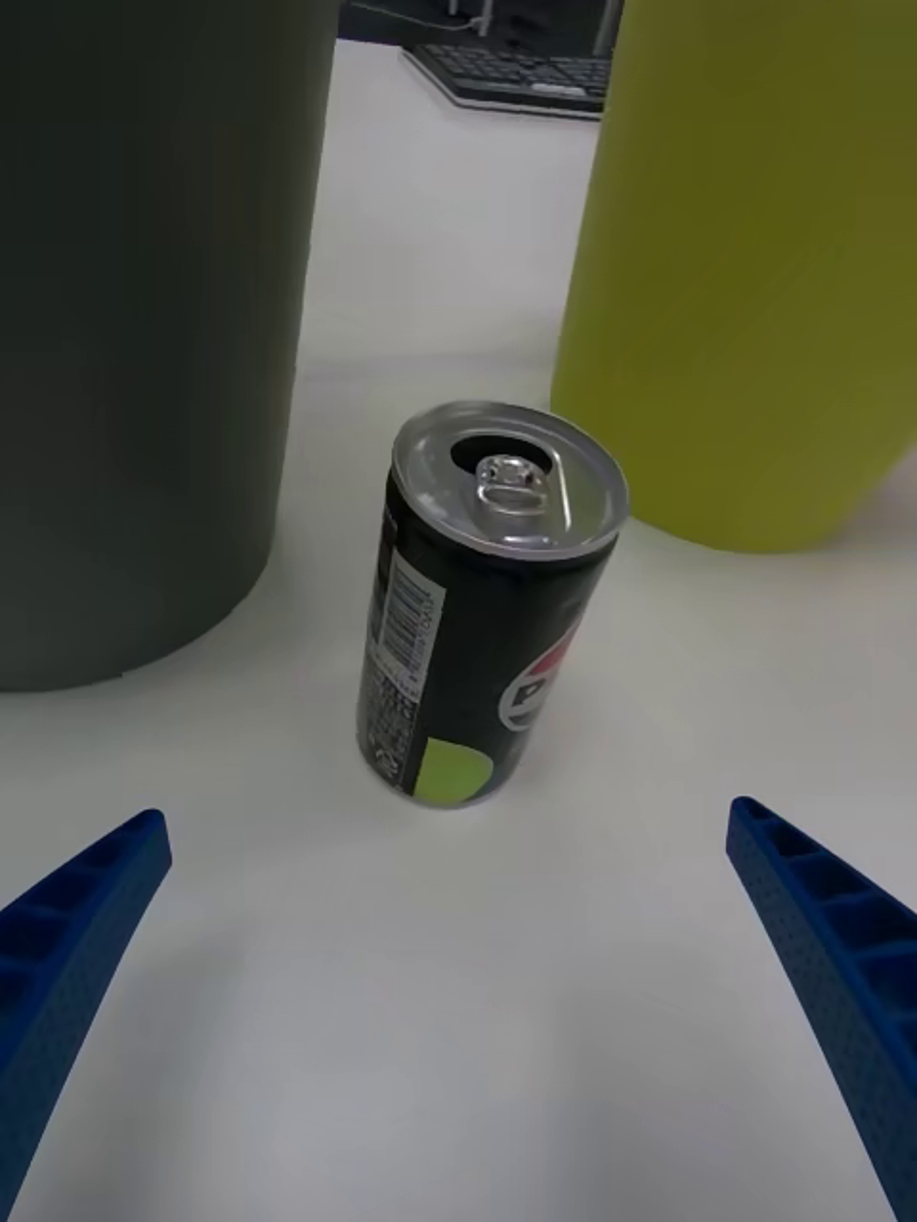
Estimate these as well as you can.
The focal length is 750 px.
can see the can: yes
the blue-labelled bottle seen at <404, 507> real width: blue-labelled bottle not visible
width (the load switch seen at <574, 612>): not found
